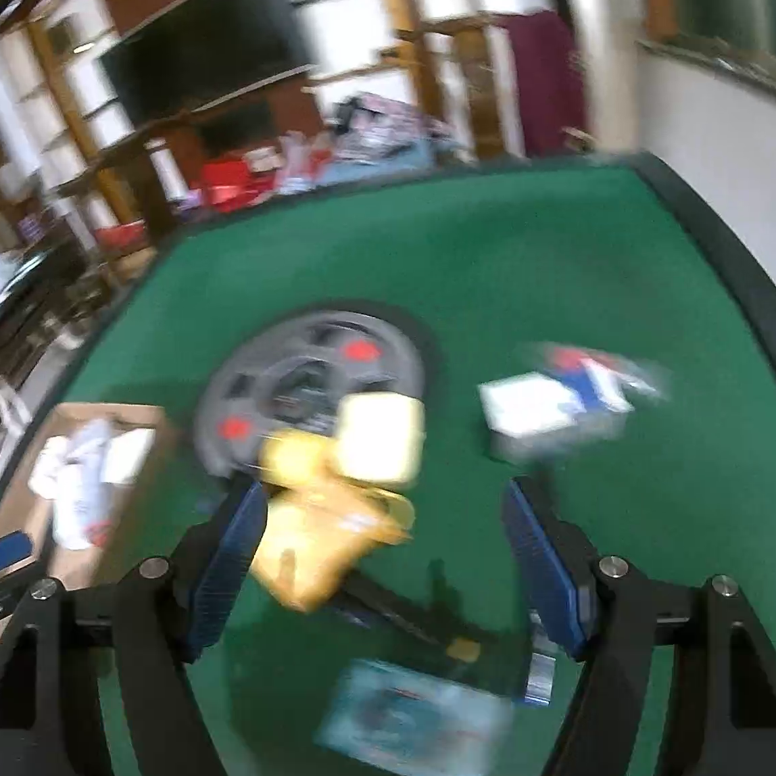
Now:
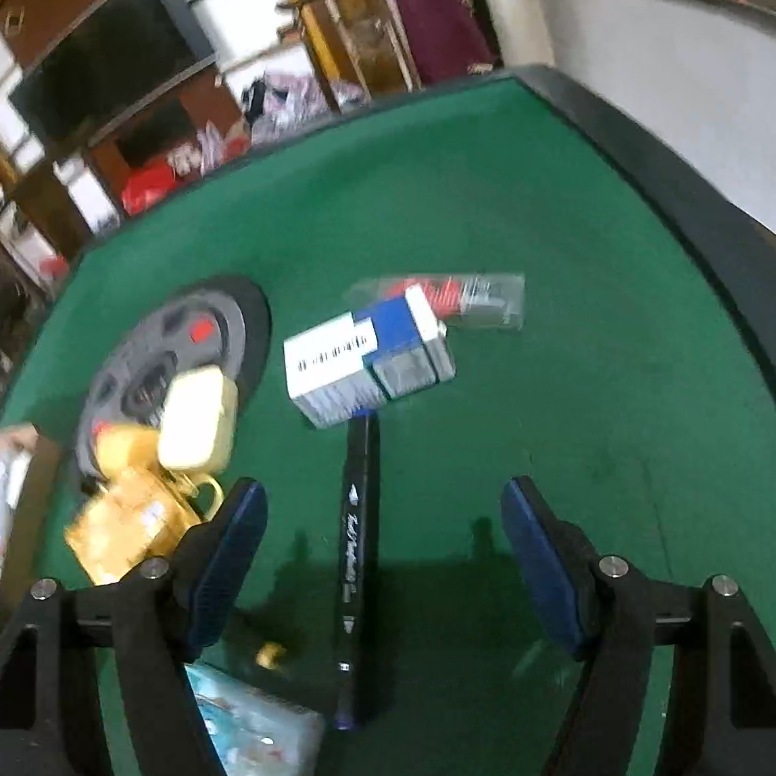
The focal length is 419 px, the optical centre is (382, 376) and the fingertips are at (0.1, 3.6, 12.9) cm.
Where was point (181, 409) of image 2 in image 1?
[365, 426]
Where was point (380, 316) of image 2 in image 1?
[575, 383]
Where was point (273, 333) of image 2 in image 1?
[445, 371]
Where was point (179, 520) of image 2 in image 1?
[381, 531]
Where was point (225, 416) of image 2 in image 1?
[419, 440]
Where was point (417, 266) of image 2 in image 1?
[572, 339]
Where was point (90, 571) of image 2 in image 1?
[269, 569]
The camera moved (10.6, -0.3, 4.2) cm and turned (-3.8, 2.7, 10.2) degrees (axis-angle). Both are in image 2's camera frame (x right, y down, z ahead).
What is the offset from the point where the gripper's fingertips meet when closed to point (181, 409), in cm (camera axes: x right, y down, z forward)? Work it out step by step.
Match in image 1: (365, 426)
Lens distortion: too large to triangulate
Depth by eye ≈ 24.1 cm
Right of the camera ≈ -12.6 cm
Down from the camera ≈ 2.0 cm
From the fingertips = (right, down, depth) − fingertips = (-12.6, 2.0, 24.1) − (0.1, 3.6, 12.9) = (-12.7, -1.6, 11.2) cm
Would closing now pinch that exact spot? no
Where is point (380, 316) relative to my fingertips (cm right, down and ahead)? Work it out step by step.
Match in image 1: (575, 383)
Lens distortion: too large to triangulate
Depth by eye ≈ 20.6 cm
Right of the camera = (x − centre x) × depth / focal length = (380 − 382) × 20.6 / 419 = -0.1 cm
Down from the camera = (y − centre y) × depth / focal length = (316 − 376) × 20.6 / 419 = -2.9 cm
From the fingertips = (right, down, depth) − fingertips = (-0.1, -2.9, 20.6) − (0.1, 3.6, 12.9) = (-0.2, -6.5, 7.7) cm
Would closing now pinch that exact spot? no
